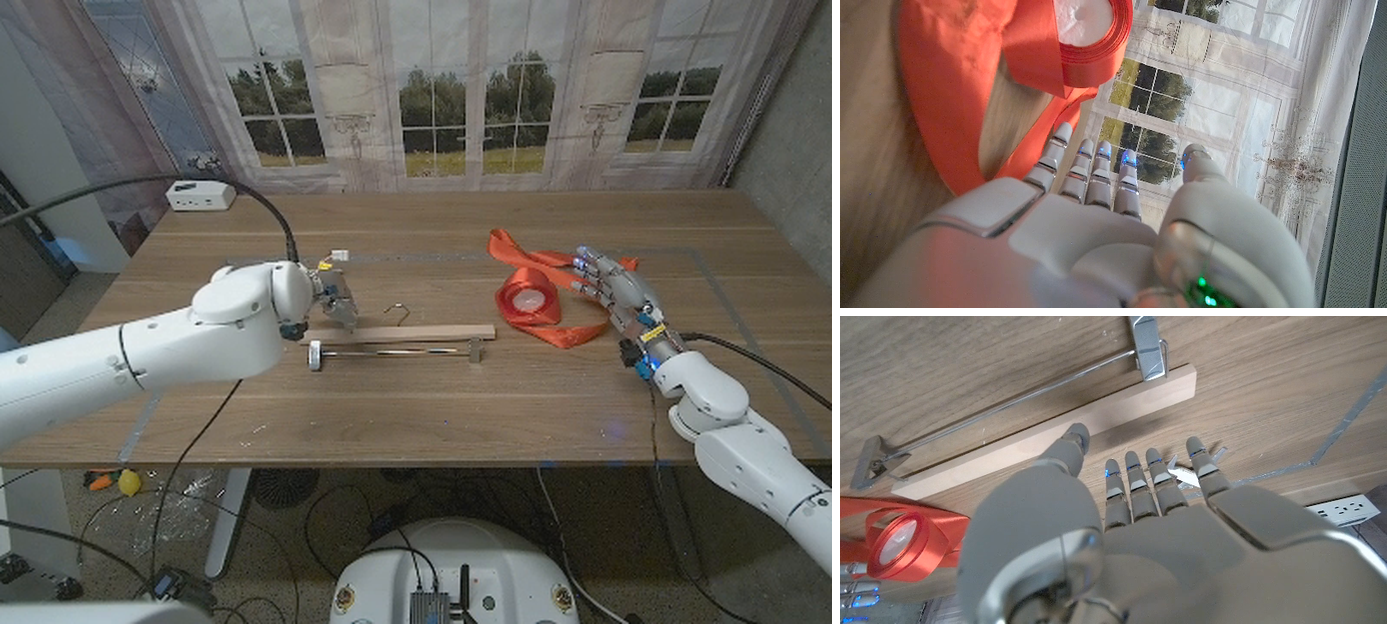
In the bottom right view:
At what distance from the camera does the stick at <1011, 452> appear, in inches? Somewhere near 8.3 in.
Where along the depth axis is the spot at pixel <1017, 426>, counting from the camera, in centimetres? It's 20.3 cm away.
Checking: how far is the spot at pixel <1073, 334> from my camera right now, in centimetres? About 14.8 cm from the camera.
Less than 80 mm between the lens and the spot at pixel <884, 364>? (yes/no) No.
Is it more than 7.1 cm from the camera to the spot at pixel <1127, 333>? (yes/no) Yes.
